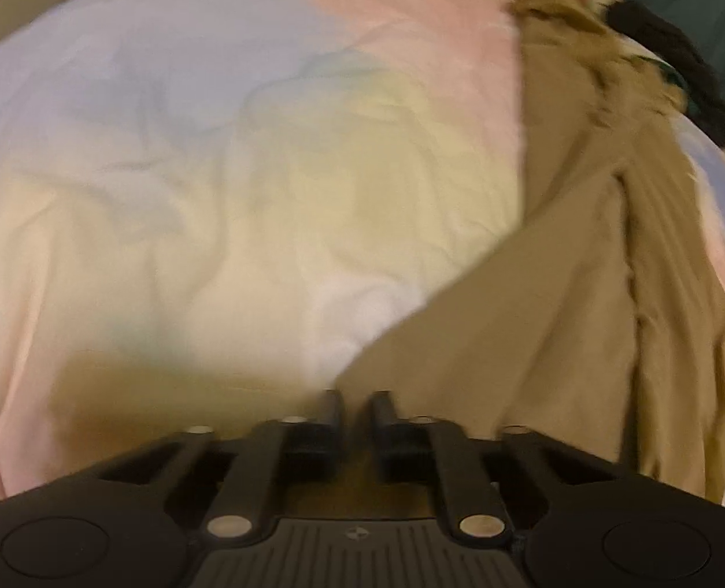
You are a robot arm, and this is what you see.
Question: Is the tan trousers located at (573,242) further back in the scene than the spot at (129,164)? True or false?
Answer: True

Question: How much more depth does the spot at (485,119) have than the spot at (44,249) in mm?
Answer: 144mm

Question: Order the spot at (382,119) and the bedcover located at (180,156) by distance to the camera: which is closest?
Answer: The bedcover located at (180,156)

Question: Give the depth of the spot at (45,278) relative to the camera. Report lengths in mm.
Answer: 143mm

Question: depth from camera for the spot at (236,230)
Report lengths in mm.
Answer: 184mm

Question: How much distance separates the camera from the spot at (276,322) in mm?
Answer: 173mm

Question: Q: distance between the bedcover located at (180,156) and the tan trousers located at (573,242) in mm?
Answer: 227mm

